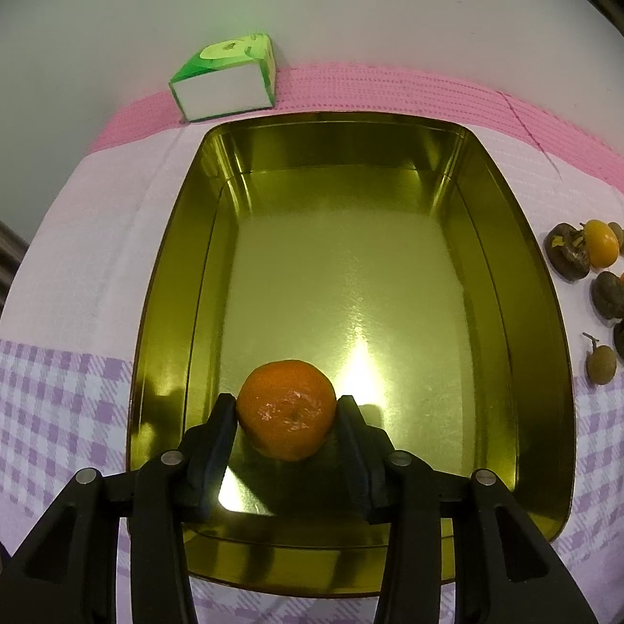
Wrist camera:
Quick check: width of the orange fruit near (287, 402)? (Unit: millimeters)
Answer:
Looks like 38 mm.
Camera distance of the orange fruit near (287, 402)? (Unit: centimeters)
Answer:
I'd estimate 10.4 cm.
